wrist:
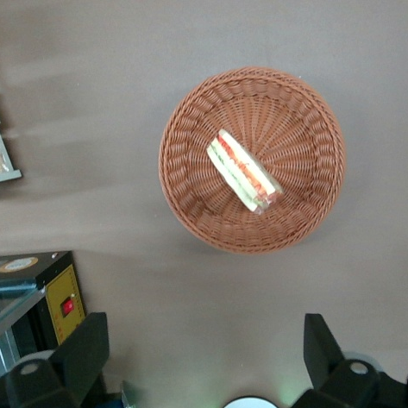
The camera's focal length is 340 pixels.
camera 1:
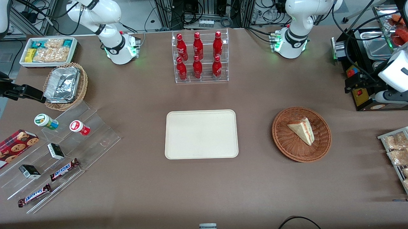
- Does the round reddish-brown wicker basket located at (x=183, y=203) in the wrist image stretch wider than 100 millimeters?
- yep
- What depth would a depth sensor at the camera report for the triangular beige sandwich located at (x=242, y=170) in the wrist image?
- 487 millimeters
